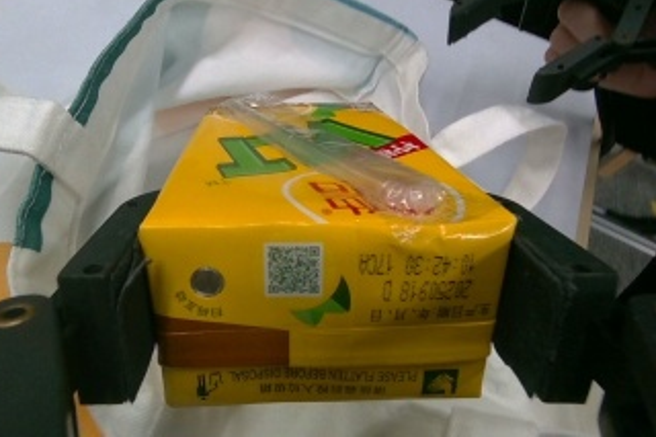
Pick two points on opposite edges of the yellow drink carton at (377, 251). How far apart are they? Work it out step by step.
Real size ≈ 5.6 cm
Endpoints: (151, 258), (507, 247)
Size in the image = √((507 − 151)² + (258 − 247)²) = 356 px
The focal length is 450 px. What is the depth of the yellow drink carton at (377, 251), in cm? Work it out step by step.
Distance = focal length × real size ÷ size in the image = 450 × 5.6 ÷ 356 = 7.1 cm
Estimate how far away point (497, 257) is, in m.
0.07
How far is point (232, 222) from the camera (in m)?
0.07
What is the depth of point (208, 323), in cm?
7.3
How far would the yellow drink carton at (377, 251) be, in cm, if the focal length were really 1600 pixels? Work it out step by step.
Distance = focal length × real size ÷ size in the image = 1600 × 5.6 ÷ 356 = 25.2 cm
